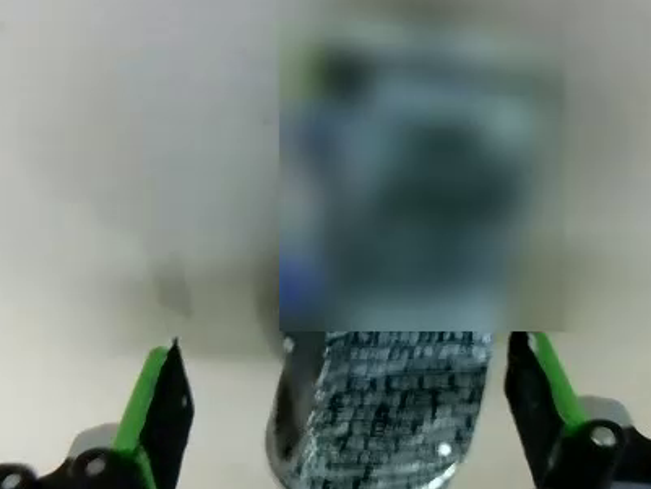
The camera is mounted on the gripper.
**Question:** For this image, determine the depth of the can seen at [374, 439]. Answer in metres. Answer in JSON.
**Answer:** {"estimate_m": 0.125}

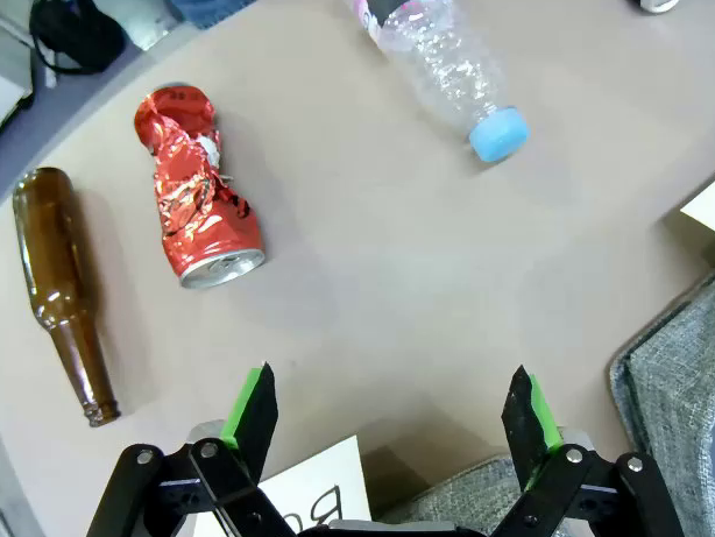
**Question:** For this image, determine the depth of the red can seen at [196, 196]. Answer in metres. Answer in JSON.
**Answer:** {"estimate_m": 0.222}

